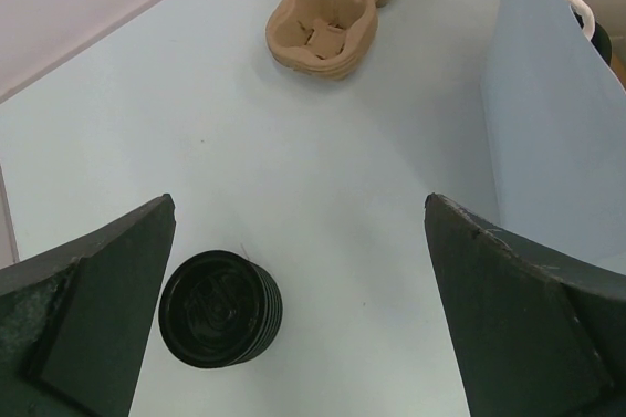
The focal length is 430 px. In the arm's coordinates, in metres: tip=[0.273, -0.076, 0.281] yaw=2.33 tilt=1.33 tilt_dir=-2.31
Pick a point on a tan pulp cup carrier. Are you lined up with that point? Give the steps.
Tan pulp cup carrier: at (322, 29)
Going straight down, the gripper lands at: (379, 296)
Error right in the picture: about -0.038 m
Error up in the picture: about 0.284 m
Picture right, in the arm's axes = (cos(yaw), sin(yaw)) = (cos(2.33), sin(2.33)) = (-0.688, 0.725)
Picture up, in the arm's axes = (-sin(yaw), cos(yaw)) = (-0.725, -0.688)
Move = error right * picture right + error up * picture up = -0.038 * (-0.688, 0.725) + 0.284 * (-0.725, -0.688) = (-0.180, -0.223) m
Goal = tip + move = (0.273, -0.076) + (-0.180, -0.223) = (0.093, -0.299) m
Length of the move = sqrt((-0.180)^2 + (-0.223)^2) = 0.287 m
Lined up (within 0.02 m)? 0.287 >= 0.02, so no
